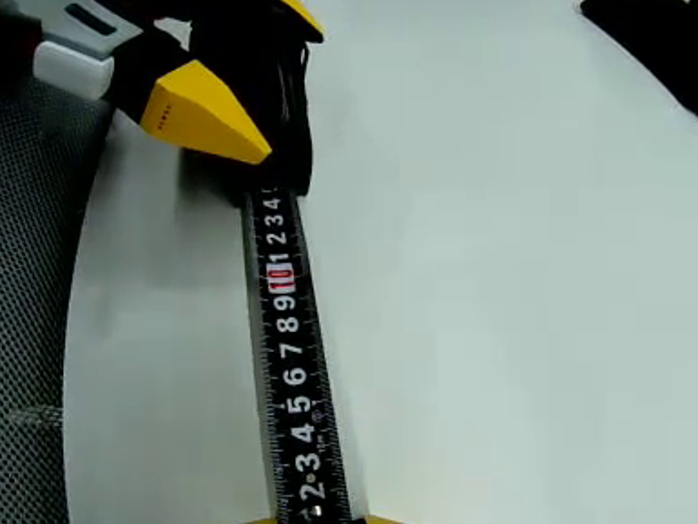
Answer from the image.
Q: In three-dimensional space, how far apart are the extended black numbered blade at (x=287, y=343) and pixel (x=312, y=263)?
Options: 2.1 cm | 4.6 cm
A: 4.6 cm
Q: What's the z-distance of pixel (x=171, y=95) from the camera?
Options: 8.1 cm | 16.1 cm | 22.8 cm | 11.5 cm
A: 11.5 cm
Q: How far is the extended black numbered blade at (x=287, y=343) from where the picture was taken?
Options: 36.5 cm | 18.0 cm | 25.6 cm | 12.6 cm
A: 12.6 cm
Q: Depth of pixel (x=394, y=401) from the viewer?
Options: 28.0 cm | 13.5 cm | 58.1 cm
A: 13.5 cm
Q: Next, the distance between pixel (x=256, y=309) and pixel (x=497, y=506).
Options: 12.0 cm | 6.9 cm | 20.7 cm
A: 12.0 cm
Q: Length of the straight line joining pixel (x=171, y=95) and pixel (x=394, y=401)?
Options: 6.5 cm | 13.7 cm
A: 13.7 cm
